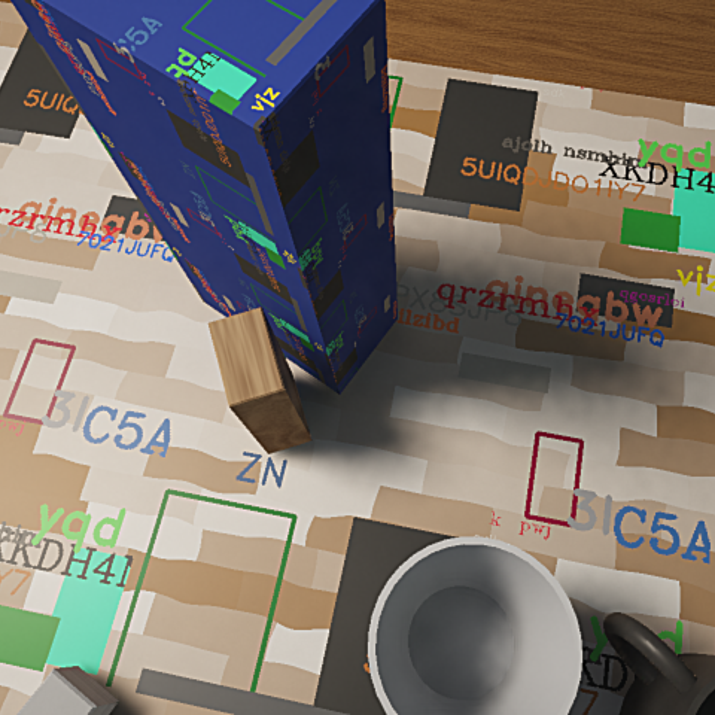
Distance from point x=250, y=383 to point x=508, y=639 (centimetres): 18.4
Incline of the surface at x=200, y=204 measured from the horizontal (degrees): 90
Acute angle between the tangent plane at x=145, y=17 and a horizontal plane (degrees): 0
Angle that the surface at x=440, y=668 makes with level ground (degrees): 0
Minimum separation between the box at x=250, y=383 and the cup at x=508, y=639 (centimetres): 9.0
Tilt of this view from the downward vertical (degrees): 21
